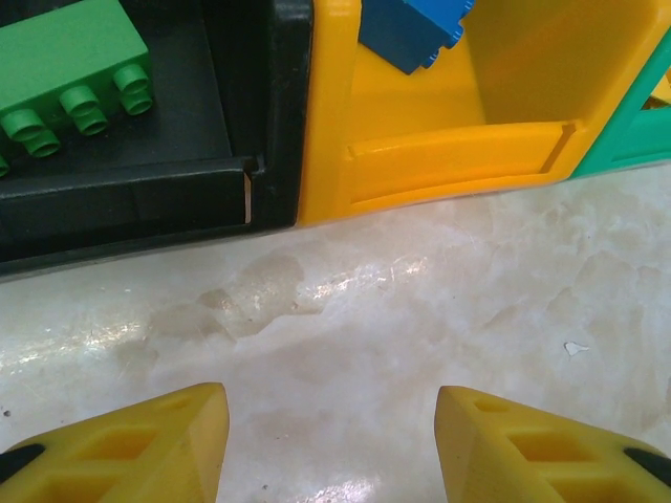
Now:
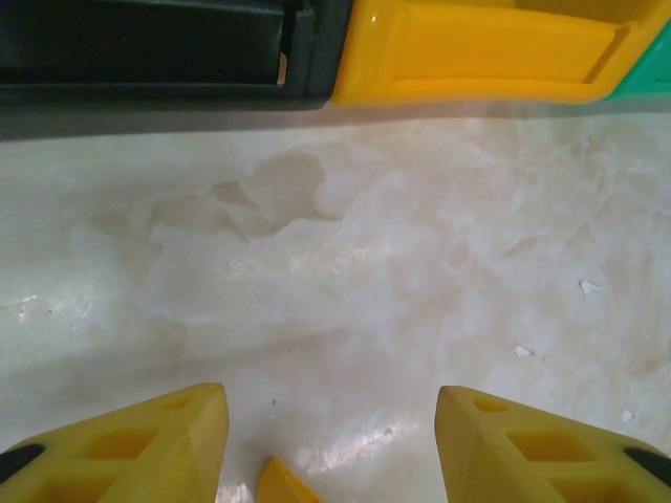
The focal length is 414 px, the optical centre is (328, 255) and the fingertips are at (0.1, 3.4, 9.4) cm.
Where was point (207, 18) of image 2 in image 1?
[177, 185]
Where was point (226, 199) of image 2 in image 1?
[213, 306]
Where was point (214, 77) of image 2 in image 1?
[189, 224]
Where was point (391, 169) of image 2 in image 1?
[366, 259]
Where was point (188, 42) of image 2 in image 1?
[163, 204]
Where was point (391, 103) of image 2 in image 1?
[355, 215]
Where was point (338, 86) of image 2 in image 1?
[300, 215]
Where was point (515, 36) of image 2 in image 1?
[464, 148]
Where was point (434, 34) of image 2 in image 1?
[384, 162]
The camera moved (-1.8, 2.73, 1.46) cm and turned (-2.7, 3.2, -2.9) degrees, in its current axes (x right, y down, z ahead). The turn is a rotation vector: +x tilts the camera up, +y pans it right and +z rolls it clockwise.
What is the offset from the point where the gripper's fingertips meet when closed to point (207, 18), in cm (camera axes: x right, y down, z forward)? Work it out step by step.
Match in image 1: (177, 185)
Lens distortion: small
Corrected for the turn = (177, 185) rotated by (2.7, -3.2, 2.9) degrees = (153, 155)
Disparity in y = 155 - 18 = 137 px
Pixels from centre = 155 - 255 = -100 px
Depth = (focal length * move down - pixels from centre * move ahead) / disparity = (414 * 2.73 - (-100) * 1.46) / 137 = (1130.22 - (-146)) / 137 = 1276.22 / 137 = 9.3 cm
Right of the camera = (x - centre x) * depth / focal length = (207 - 328) * 9.3 / 414 = -2.7 cm
Down from the camera = (y - centre y) * depth / focal length = (18 - 255) * 9.3 / 414 = -5.3 cm
Offset = (right, down, depth) - fingertips = (-2.7, -5.3, 9.3) - (0.1, 3.4, 9.4) = (-2.8, -8.7, -0.1) cm
If I closed now, would that point be between the fingertips? no
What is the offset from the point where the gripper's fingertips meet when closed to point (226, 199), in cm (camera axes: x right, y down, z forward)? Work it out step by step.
Match in image 1: (213, 306)
Lens distortion: small
Corrected for the turn = (213, 306) rotated by (2.7, -3.2, 2.9) degrees = (186, 280)
Disparity in y = 280 - 199 = 81 px
Pixels from centre = 280 - 255 = 25 px
Depth = (focal length * move down - pixels from centre * move ahead) / disparity = (414 * 2.73 - 25 * 1.46) / 81 = (1130.22 - 36.5) / 81 = 1093.72 / 81 = 13.5 cm
Right of the camera = (x - centre x) * depth / focal length = (226 - 328) * 13.5 / 414 = -3.3 cm
Down from the camera = (y - centre y) * depth / focal length = (199 - 255) * 13.5 / 414 = -1.8 cm
Offset = (right, down, depth) - fingertips = (-3.3, -1.8, 13.5) - (0.1, 3.4, 9.4) = (-3.4, -5.2, 4.1) cm
If I closed now, would that point be between the fingertips? no
